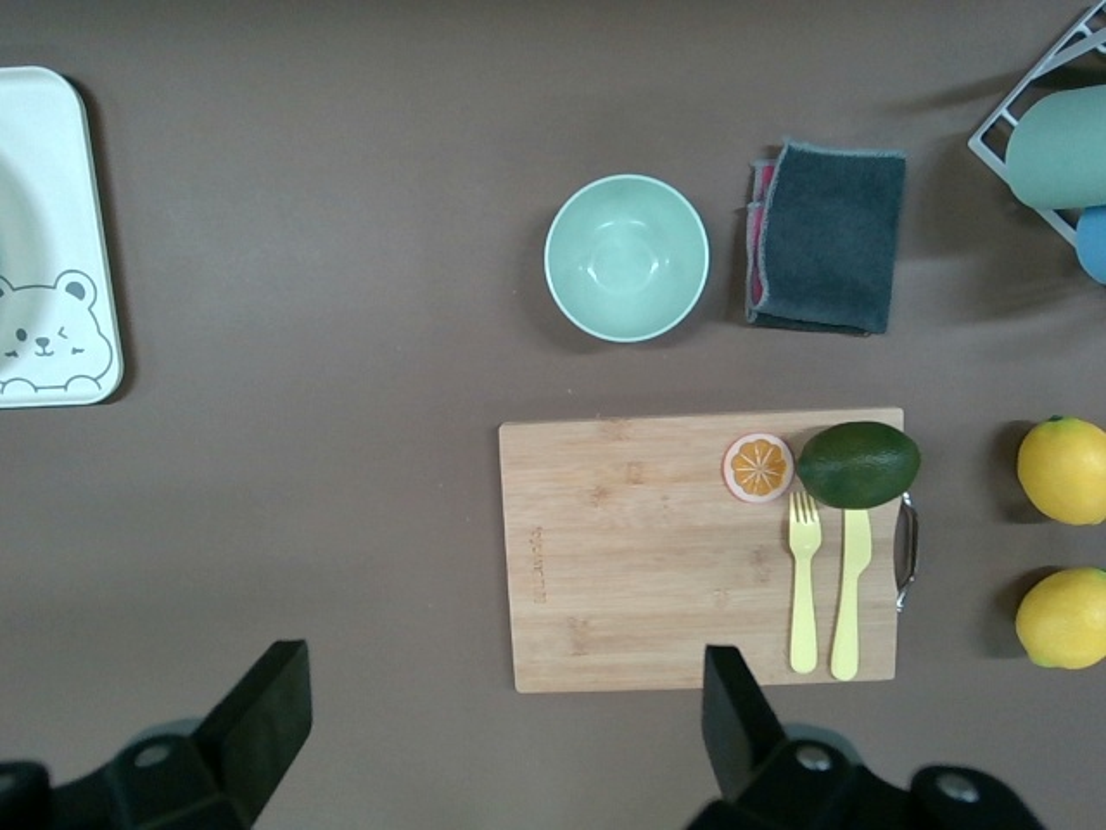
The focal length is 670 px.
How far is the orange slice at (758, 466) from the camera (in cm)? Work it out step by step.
Real size ≈ 5.8 cm
Edge pixels: (758, 433), (758, 502)
Size in the image = 502 - 433 = 69 px
Distance from the camera = focal length × real size / size in the image = 670 × 5.8 / 69 = 56.3 cm
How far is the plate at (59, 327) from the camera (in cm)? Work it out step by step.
Real size ≈ 26.7 cm
Edge pixels: (61, 76), (61, 403)
Size in the image = 403 - 76 = 327 px
Distance from the camera = focal length × real size / size in the image = 670 × 26.7 / 327 = 54.7 cm
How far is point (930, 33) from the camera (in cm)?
51.5
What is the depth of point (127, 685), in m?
0.61
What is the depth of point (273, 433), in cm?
57.6
